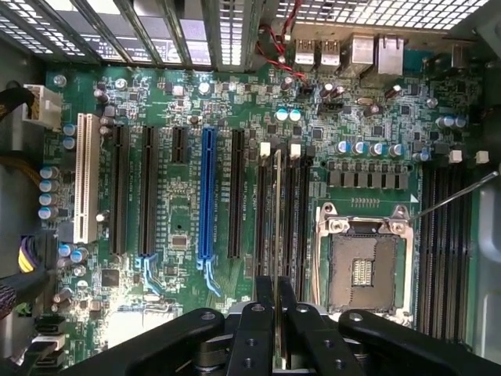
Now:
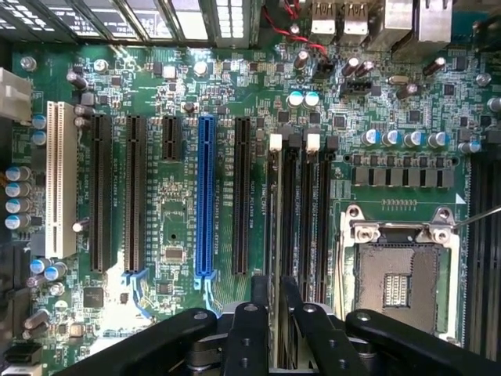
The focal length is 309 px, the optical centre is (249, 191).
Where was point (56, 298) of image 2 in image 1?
[78, 279]
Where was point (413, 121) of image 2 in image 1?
[377, 134]
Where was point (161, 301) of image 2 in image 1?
[168, 281]
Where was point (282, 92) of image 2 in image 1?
[270, 108]
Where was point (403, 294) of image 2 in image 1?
[368, 275]
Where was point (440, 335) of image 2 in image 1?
[397, 310]
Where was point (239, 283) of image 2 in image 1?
[234, 266]
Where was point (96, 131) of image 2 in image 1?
[117, 138]
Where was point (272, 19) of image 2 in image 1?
[263, 51]
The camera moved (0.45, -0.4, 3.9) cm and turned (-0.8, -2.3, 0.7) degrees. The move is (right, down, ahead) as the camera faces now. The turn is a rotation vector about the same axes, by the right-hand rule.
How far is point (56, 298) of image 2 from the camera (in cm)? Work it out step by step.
In image 1: (78, 279)
Lens distortion: small
Corrected for the turn = (78, 279) rotated by (0.8, 2.3, -0.7) degrees = (96, 275)
Parallax in x = 96 − 56 = 40 px
Pixels from centre = 96 − 249 = -153 px
Depth = (focal length × move right − pixels from centre × move ahead) / parallax = (309 × 0.45 − (-153) × 3.9) / 40 = (139.05 − (-596.7)) / 40 = 735.75 / 40 = 18.4 cm
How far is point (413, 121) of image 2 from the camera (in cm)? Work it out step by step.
In image 1: (377, 134)
Lens distortion: small
Corrected for the turn = (377, 134) rotated by (0.8, 2.3, -0.7) degrees = (391, 127)
Parallax in x = 391 − 413 = -22 px
Pixels from centre = 391 − 249 = 142 px
Depth = (focal length × move right − pixels from centre × move ahead) / parallax = (309 × 0.45 − 142 × 3.9) / (-22) = (139.05 − 553.8) / (-22) = -414.75 / (-22) = 18.9 cm
